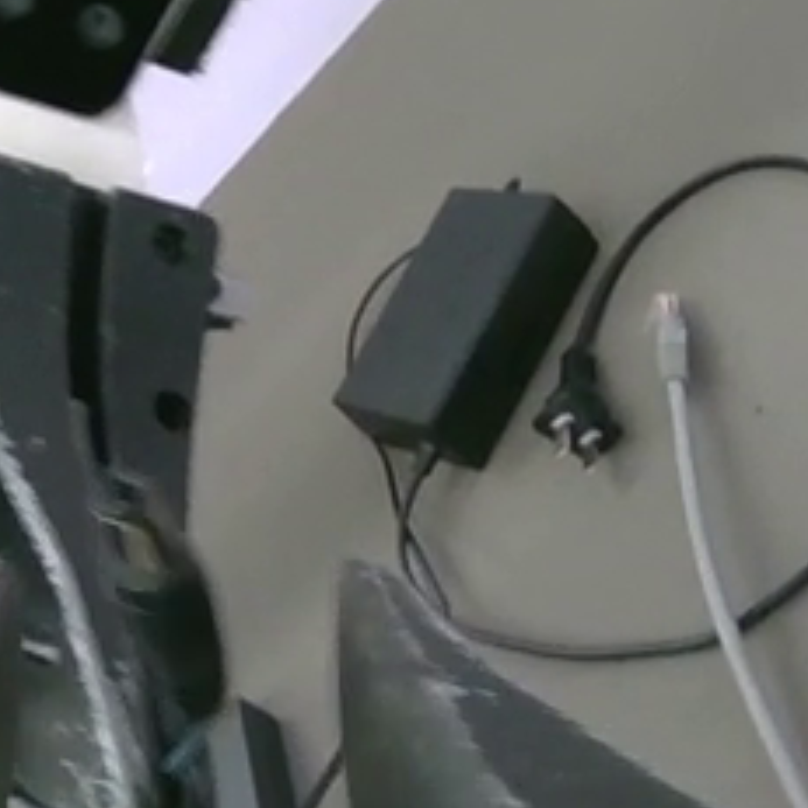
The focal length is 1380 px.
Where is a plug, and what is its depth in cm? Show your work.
Pixel: (575, 417)
Endpoints: (557, 384), (616, 443)
Apparent span = √((616 - 557)² + (443 - 384)²) = 83 px
Actual span ≈ 2.9 cm
Distance = focal length · actual span / apparent span = 1380 · 2.9 / 83 = 48.2 cm
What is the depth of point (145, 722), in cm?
17.8
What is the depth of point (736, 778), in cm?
39.6
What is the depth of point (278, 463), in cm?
60.8
